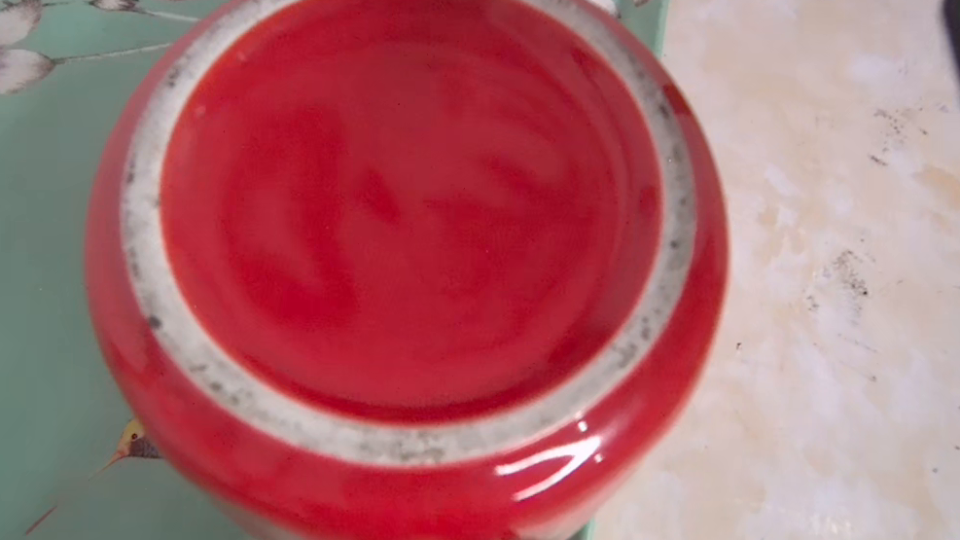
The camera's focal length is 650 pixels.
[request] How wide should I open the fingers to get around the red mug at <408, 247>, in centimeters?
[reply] 7.4 cm
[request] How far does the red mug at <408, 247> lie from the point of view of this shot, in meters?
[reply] 0.082 m
